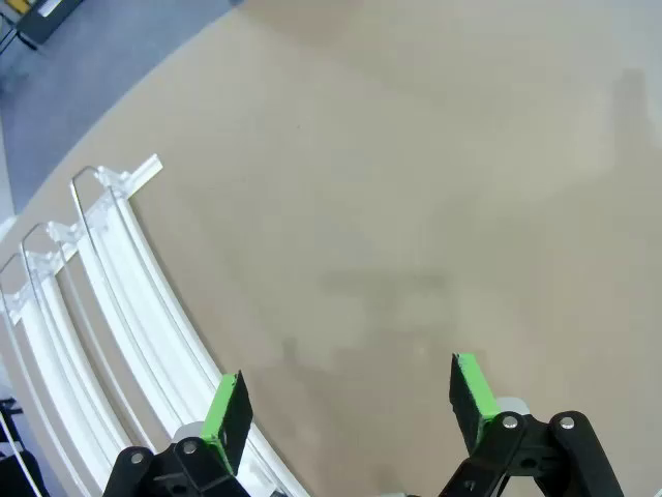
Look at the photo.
| depth to the spot at pixel (252, 259) | 259 mm. |
| line length the spot at pixel (504, 175) to the spot at pixel (252, 259) | 188 mm. |
| deeper object, the spot at pixel (654, 177) vs the spot at pixel (26, 255) | The spot at pixel (26, 255). |
| distance from camera to the spot at pixel (504, 175) | 242 mm. |
| 3D distance between the spot at pixel (372, 410) and the spot at pixel (26, 255) | 369 mm. |
| the spot at pixel (372, 410) distance from viewpoint | 236 mm. |
